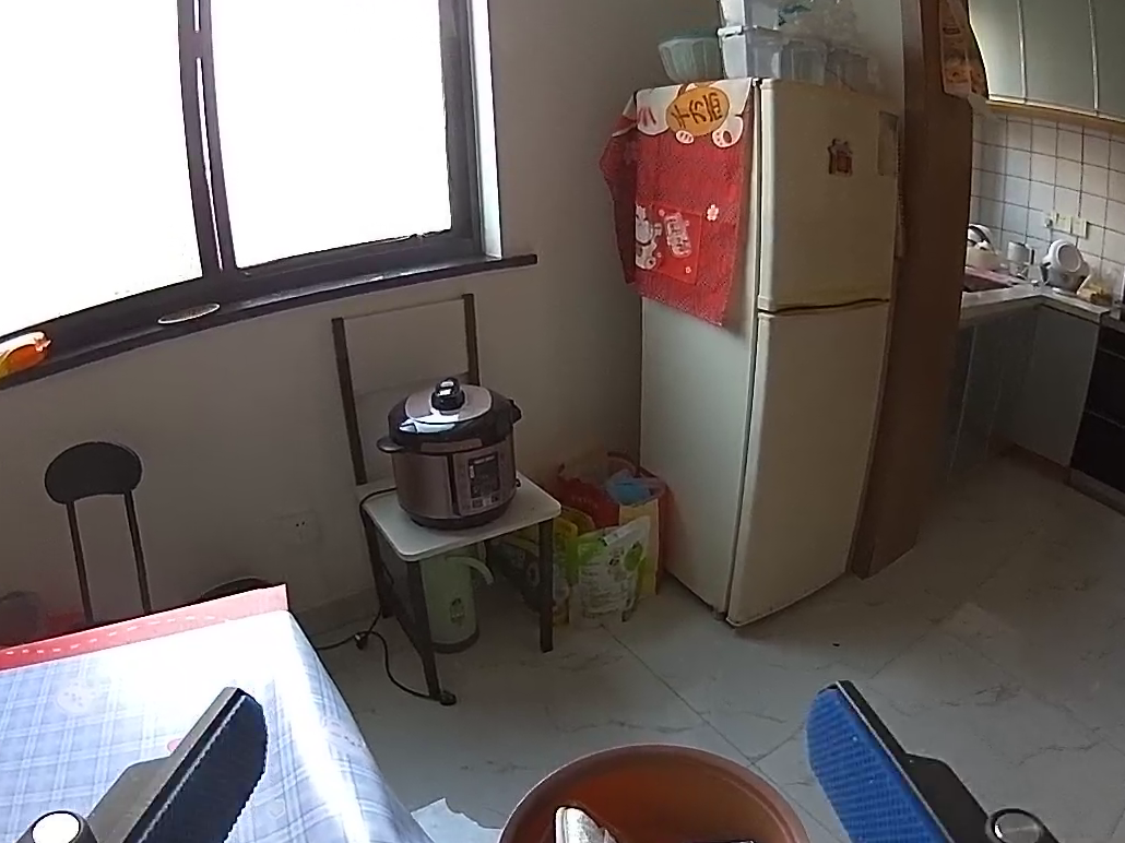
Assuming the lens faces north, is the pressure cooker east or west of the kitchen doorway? West
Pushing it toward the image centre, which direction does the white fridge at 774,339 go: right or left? Left
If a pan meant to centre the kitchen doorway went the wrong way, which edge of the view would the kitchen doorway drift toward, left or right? Right
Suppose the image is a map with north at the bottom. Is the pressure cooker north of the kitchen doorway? Yes
